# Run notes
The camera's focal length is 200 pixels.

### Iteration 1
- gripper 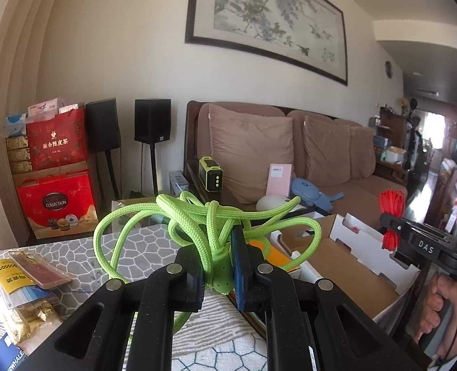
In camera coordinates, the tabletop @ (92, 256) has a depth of 31.5 centimetres.

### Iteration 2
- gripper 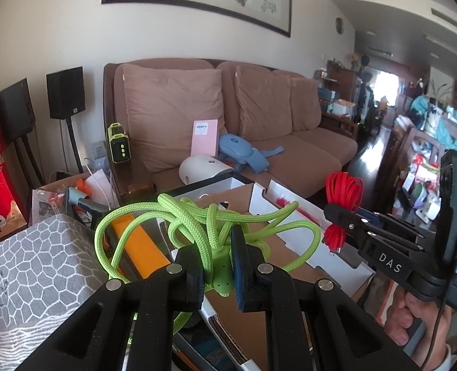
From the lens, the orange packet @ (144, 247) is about 22.0 centimetres away.

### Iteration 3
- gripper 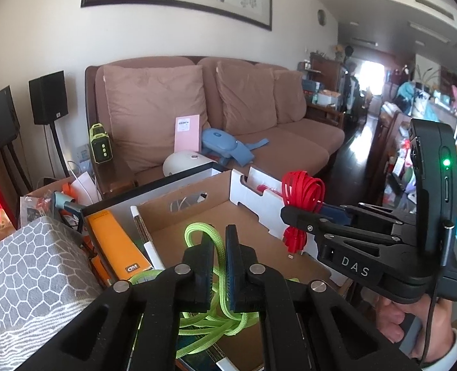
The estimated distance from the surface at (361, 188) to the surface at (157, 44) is 209.3 centimetres.
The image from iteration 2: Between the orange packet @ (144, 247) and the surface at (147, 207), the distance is 13.1 centimetres.
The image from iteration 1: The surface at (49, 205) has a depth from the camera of 51.0 centimetres.

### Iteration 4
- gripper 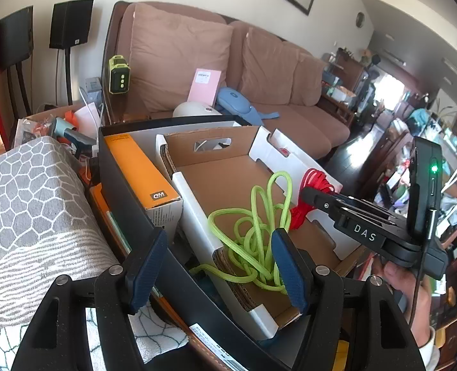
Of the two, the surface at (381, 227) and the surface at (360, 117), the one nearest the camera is the surface at (381, 227).
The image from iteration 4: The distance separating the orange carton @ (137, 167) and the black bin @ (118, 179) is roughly 2.6 centimetres.
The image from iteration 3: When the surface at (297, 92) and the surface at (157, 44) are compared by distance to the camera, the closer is the surface at (157, 44).
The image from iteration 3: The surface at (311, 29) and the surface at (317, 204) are 312.6 centimetres apart.
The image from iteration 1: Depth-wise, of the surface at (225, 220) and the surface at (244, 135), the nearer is the surface at (225, 220).
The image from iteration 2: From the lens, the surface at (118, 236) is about 22.8 centimetres away.
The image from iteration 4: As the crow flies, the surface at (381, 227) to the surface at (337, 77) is 284.1 centimetres.
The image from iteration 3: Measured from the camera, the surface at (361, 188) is 164.7 centimetres away.
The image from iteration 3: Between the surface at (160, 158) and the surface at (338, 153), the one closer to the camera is the surface at (160, 158).
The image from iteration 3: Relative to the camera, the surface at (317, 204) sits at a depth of 17.6 centimetres.
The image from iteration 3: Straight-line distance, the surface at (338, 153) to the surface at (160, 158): 232.8 centimetres.
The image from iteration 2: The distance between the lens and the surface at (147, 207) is 11.8 centimetres.
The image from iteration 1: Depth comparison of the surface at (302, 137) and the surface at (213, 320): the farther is the surface at (302, 137).
